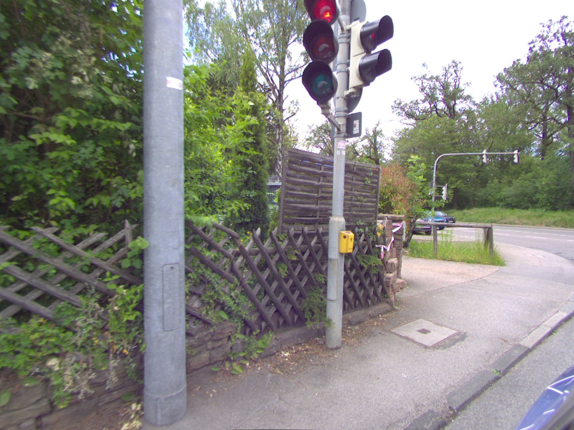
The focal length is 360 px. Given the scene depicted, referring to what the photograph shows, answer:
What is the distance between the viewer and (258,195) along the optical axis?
15.3ft

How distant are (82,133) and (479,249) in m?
9.62

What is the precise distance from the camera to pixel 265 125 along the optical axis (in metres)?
4.76

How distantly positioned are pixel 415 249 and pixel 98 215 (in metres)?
9.38

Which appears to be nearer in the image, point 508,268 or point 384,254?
point 384,254

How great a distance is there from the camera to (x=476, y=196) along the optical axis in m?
49.2

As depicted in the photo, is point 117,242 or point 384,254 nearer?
point 117,242

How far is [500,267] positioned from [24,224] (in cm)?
941

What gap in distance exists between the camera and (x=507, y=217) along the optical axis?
36.7m

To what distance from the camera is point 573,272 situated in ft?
28.7

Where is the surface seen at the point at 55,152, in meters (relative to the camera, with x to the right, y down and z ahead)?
(-1.41, -0.36, 2.10)

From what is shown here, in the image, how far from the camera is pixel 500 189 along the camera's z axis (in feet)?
150

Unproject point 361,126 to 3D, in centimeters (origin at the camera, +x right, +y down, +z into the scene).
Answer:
(71, -82, 343)

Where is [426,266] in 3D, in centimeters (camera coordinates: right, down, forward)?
(314, 113, 822)

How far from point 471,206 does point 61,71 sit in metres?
53.7

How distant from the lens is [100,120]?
2.44m

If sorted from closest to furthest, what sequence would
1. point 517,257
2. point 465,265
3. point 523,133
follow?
point 465,265
point 517,257
point 523,133

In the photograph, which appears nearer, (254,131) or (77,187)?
(77,187)

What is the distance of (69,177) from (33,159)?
235 mm

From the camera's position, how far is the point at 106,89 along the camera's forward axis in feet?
7.47

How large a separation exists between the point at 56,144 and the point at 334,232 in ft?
7.92

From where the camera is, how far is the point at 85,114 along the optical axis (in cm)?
221

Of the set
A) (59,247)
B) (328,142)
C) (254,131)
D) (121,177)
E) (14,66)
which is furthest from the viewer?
(328,142)
